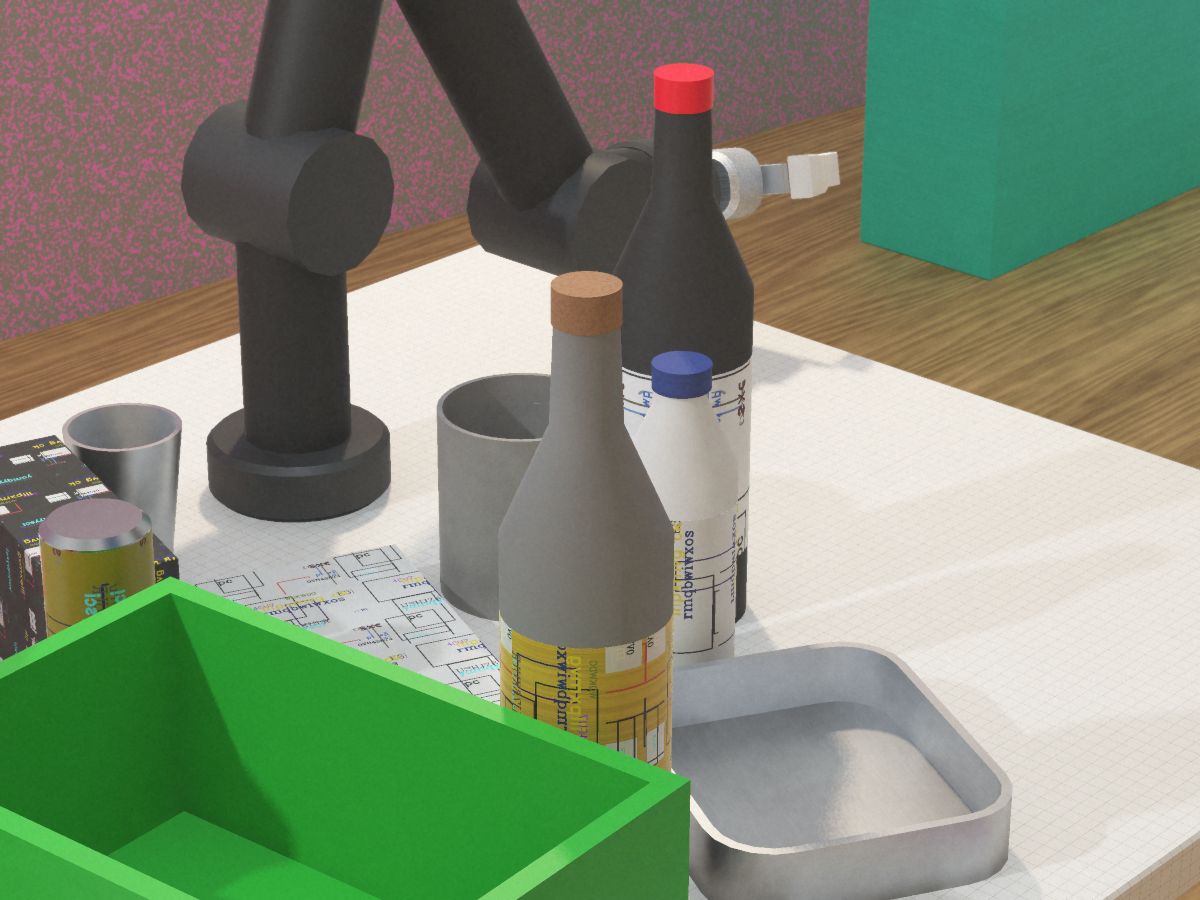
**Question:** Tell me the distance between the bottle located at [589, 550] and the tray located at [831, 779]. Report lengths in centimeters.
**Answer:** 26

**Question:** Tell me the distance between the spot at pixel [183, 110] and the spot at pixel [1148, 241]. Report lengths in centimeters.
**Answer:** 148

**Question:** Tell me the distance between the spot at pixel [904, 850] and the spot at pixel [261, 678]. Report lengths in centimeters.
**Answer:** 30

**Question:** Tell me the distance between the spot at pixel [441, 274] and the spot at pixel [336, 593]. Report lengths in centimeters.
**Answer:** 52

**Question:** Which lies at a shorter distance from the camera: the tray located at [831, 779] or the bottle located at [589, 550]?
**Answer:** bottle

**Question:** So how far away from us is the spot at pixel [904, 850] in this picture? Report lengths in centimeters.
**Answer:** 138

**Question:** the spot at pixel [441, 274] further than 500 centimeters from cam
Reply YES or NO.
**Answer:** NO

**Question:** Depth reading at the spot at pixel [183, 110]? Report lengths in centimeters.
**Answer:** 436

